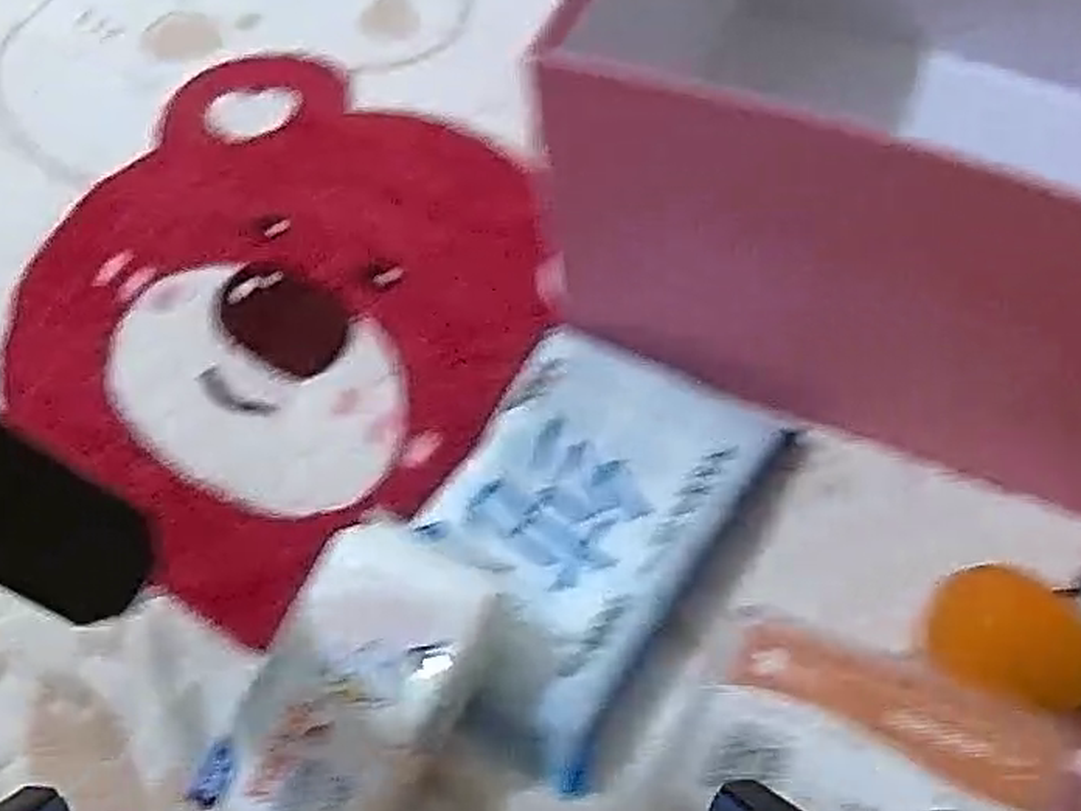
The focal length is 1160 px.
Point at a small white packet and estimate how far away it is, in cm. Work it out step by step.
Location: (379, 654)
Edges: (266, 657), (432, 752)
Size in pixels = √((432 - 266)² + (752 - 657)²) = 191 px
Real size ≈ 4.5 cm
Distance = focal length · real size / size in pixels = 1160 · 4.5 / 191 = 27.3 cm
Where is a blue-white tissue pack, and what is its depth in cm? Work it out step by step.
Location: (604, 479)
Edges: (449, 480), (673, 608)
Size in pixels = √((673 - 449)² + (608 - 480)²) = 258 px
Real size ≈ 6.7 cm
Distance = focal length · real size / size in pixels = 1160 · 6.7 / 258 = 30.1 cm
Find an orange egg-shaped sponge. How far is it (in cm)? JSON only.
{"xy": [1001, 633], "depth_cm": 24.4}
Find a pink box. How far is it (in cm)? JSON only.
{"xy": [828, 128], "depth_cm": 22.9}
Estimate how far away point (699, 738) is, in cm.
24.3
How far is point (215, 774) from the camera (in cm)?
26.2
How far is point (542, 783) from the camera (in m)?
0.27
